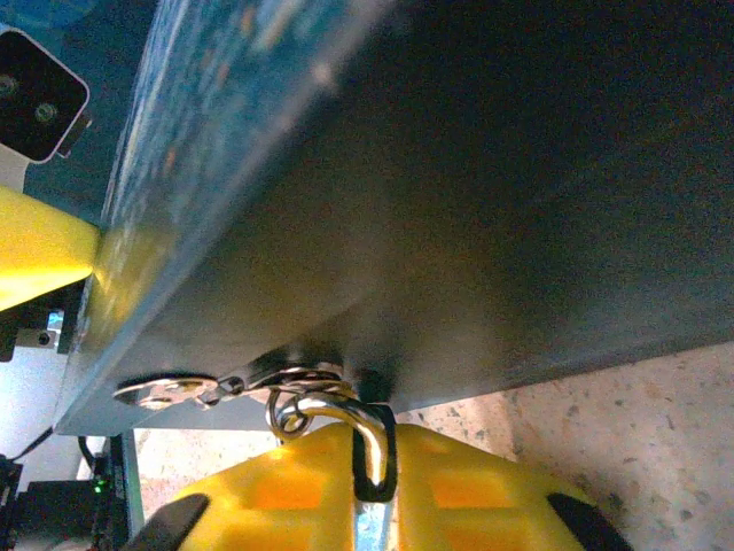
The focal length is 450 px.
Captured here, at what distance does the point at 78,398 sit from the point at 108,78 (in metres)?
0.636

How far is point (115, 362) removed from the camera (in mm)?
63

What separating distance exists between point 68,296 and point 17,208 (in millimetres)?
99

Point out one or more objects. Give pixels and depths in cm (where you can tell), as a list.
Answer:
- wire ring (279, 419)
- small silvery padlock (335, 409): 8.2 cm

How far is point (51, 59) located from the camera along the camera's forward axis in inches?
7.30

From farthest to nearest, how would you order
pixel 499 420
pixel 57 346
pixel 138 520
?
pixel 138 520, pixel 57 346, pixel 499 420

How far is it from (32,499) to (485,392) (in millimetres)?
414

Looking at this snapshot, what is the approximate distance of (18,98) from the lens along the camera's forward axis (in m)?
0.181

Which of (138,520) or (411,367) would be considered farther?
(138,520)

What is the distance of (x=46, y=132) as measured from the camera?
0.639 ft

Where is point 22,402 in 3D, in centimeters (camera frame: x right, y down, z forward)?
(-47.8, 16.9, 61.3)

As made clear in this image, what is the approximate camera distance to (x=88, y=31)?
55.5 centimetres

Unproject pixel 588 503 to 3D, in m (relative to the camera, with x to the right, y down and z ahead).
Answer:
(0.031, 0.031, 0.062)

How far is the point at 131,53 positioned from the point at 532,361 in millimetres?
686

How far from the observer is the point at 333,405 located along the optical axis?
0.268 feet

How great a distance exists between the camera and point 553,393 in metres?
0.086

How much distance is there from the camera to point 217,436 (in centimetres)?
22.8

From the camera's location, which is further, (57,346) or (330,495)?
(57,346)
